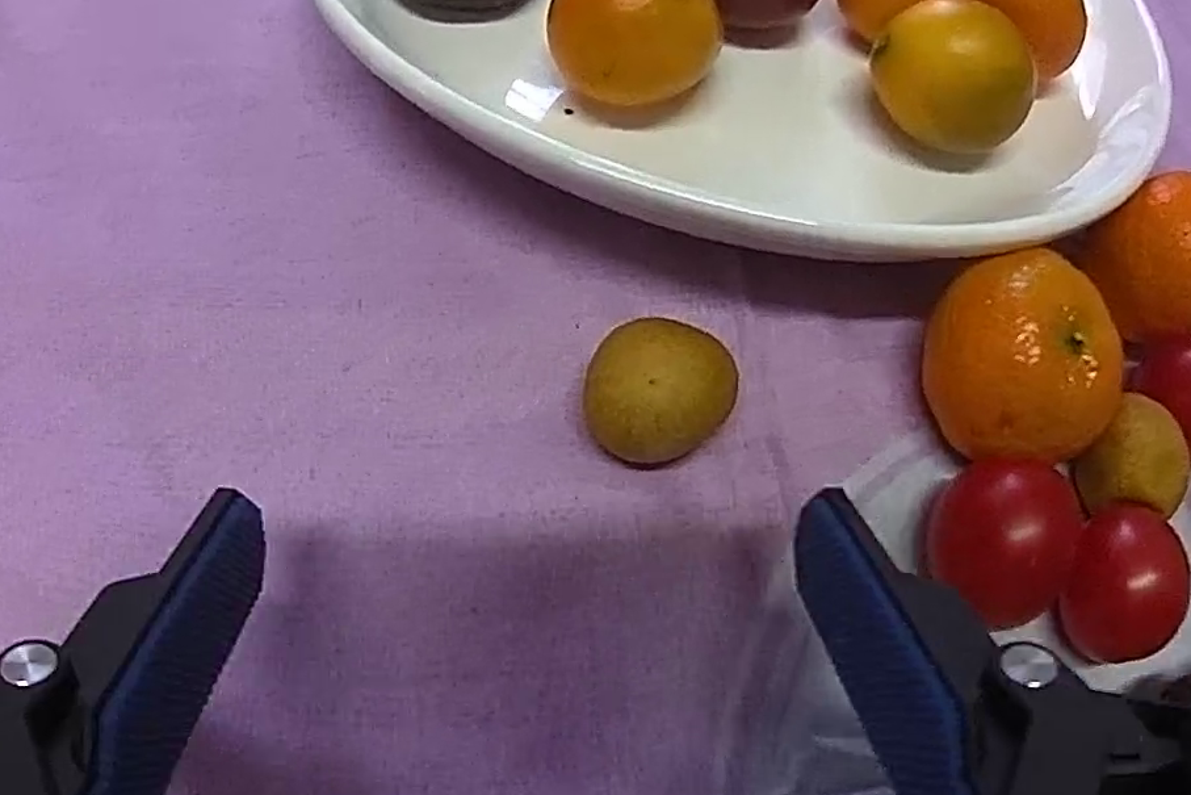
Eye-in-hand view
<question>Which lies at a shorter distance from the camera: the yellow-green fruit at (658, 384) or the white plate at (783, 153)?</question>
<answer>Of the two, the yellow-green fruit at (658, 384) and the white plate at (783, 153), the one nearest the camera is the yellow-green fruit.</answer>
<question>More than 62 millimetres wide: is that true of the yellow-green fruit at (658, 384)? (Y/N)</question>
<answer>N</answer>
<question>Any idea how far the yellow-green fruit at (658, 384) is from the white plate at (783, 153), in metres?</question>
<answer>Measured point to point, the yellow-green fruit at (658, 384) and the white plate at (783, 153) are 0.077 metres apart.</answer>
